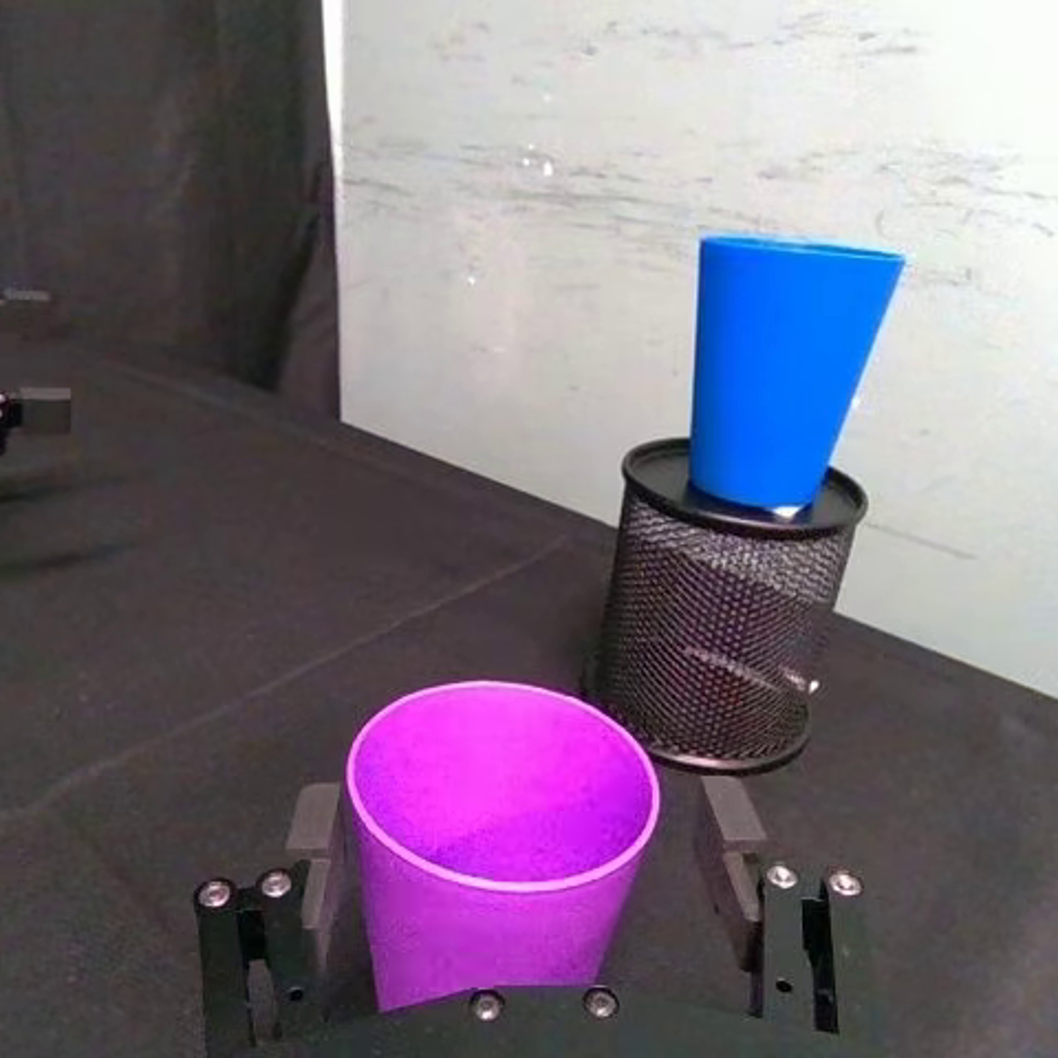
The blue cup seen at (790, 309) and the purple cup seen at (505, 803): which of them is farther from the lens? the blue cup
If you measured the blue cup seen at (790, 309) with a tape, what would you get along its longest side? 84 mm
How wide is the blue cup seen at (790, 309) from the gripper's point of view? 50 mm
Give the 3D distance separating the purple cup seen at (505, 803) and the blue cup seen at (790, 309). 164 mm
